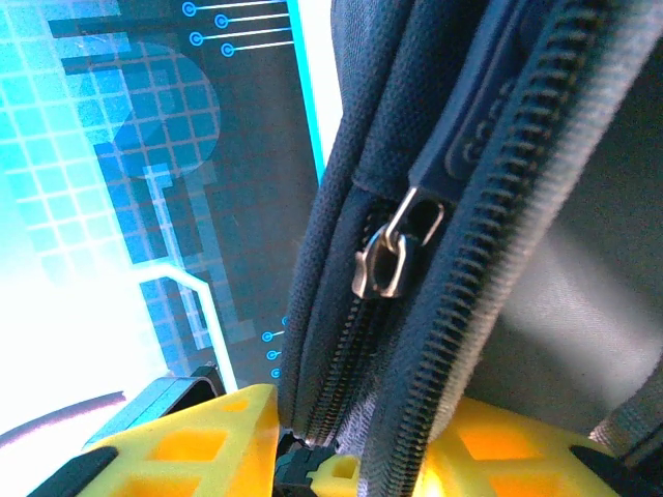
Q: Of pixel x=313, y=366 and pixel x=229, y=129, which is a longer way from the camera? Answer in a sentence.
A: I'd go with pixel x=229, y=129.
Q: What's the distance from my viewpoint to pixel x=82, y=347? Tell me briefly.
A: Around 59.5 cm.
Q: i need the depth for pixel x=160, y=404
Tell me briefly.
A: Roughly 14.1 cm from the viewpoint.
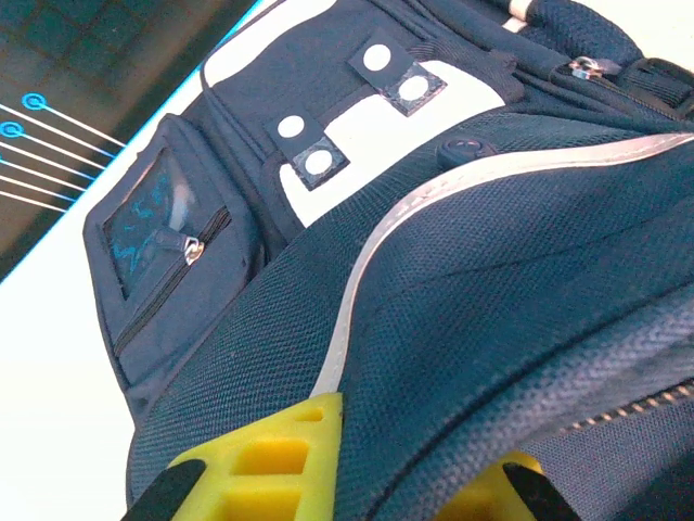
Q: Of pixel x=148, y=73 and pixel x=406, y=474, which is a longer way from the camera? Answer in a sentence.
A: I'd go with pixel x=148, y=73.
Q: What's the distance from my viewpoint to pixel x=120, y=123? Tell me briefly.
A: Around 45.2 cm.
Q: i need the depth for pixel x=39, y=100
Tell me briefly.
A: Roughly 39.0 cm from the viewpoint.
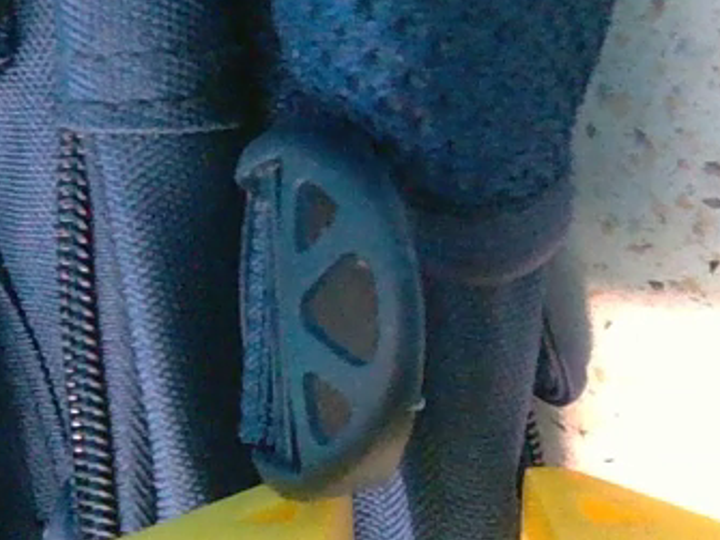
Q: Of pixel x=39, y=362 and pixel x=160, y=250, which is a longer way from the camera? Answer in a sentence.
A: I'd go with pixel x=39, y=362.
Q: What's the distance from my viewpoint to pixel x=577, y=244? Tell me briefly.
A: Around 11.5 cm.
Q: i need the depth for pixel x=628, y=35
Tell me briefly.
A: Roughly 10.3 cm from the viewpoint.
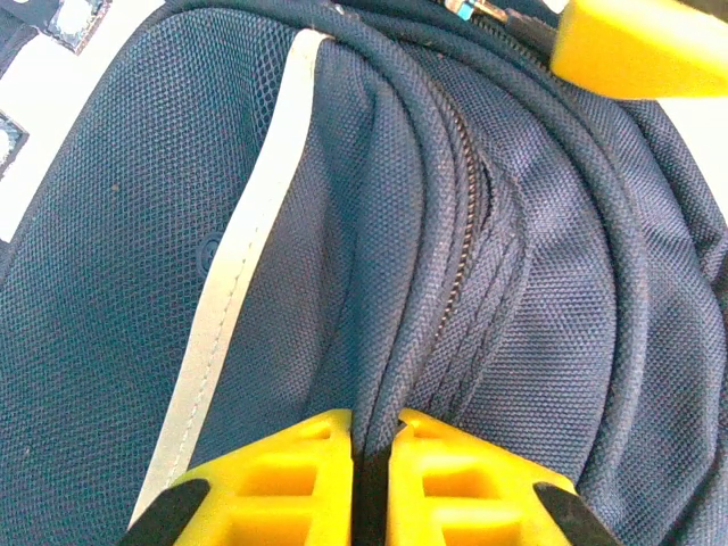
Q: Of pixel x=473, y=443 and pixel x=72, y=377, which is a longer way from the camera? Answer in a sentence.
A: I'd go with pixel x=72, y=377.
Q: What's the distance from my viewpoint to pixel x=451, y=321? Tell me briefly.
A: Around 8.4 cm.
Q: i need the depth for pixel x=502, y=427
Tell me briefly.
A: Roughly 9.0 cm from the viewpoint.
